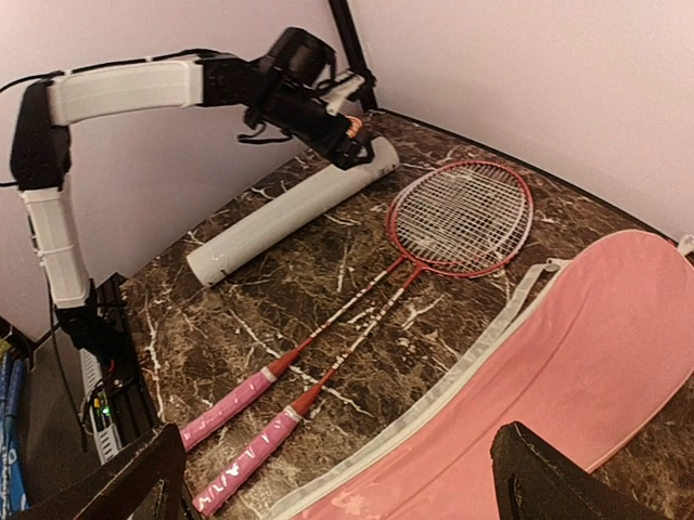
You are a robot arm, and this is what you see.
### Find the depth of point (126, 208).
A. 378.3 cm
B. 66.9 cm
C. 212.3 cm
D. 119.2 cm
B

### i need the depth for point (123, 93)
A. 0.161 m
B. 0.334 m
B

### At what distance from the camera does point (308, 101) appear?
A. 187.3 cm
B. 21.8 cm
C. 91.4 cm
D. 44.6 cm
D

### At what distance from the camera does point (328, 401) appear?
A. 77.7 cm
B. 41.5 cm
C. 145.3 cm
B

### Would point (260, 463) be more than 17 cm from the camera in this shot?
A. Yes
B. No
A

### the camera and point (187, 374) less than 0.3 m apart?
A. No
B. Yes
A

